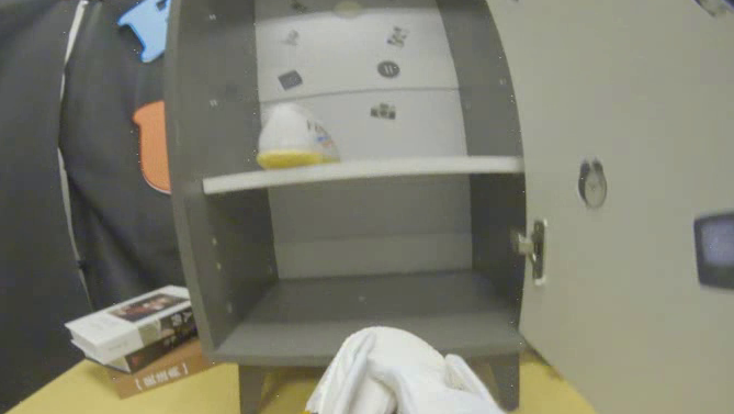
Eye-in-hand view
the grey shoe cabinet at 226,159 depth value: 44.1 centimetres
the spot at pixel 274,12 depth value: 60.5 centimetres
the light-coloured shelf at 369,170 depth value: 35.9 centimetres
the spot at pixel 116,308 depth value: 50.8 centimetres
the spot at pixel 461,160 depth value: 35.6 centimetres
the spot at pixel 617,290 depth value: 18.9 centimetres
